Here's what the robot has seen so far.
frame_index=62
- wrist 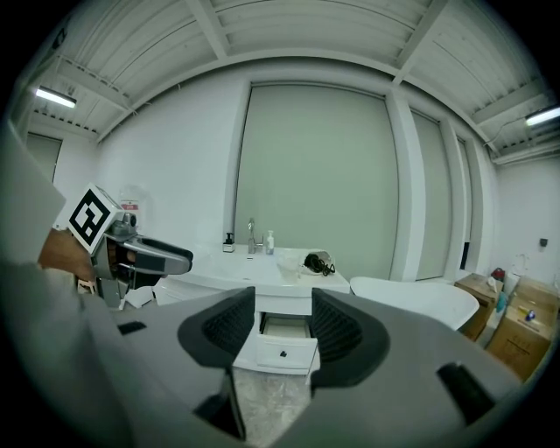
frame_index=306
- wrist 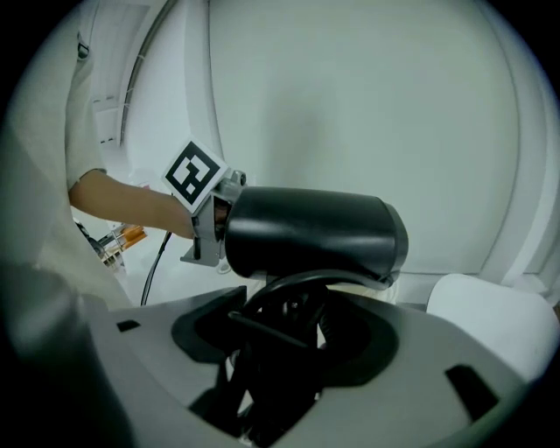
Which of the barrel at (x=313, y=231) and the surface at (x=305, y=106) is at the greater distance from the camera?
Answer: The surface at (x=305, y=106)
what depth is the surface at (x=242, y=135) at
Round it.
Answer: 60 cm
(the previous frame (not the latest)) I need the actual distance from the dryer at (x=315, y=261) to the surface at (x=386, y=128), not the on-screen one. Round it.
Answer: 165 cm
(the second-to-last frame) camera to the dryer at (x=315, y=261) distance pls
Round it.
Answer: 70 cm
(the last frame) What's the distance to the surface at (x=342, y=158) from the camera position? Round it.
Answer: 46 cm
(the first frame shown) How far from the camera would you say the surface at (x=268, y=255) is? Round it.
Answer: 93 cm
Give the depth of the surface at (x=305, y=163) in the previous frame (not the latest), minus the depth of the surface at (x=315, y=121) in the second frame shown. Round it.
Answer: 69 cm
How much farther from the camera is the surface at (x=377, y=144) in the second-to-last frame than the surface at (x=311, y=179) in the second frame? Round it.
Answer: 51 cm
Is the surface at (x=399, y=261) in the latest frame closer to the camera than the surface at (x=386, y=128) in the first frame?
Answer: Yes
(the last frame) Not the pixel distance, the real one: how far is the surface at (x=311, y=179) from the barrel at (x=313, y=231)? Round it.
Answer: 52 cm
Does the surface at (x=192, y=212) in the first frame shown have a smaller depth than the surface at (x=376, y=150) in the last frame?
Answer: No
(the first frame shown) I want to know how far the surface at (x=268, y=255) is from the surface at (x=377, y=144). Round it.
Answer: 152 cm
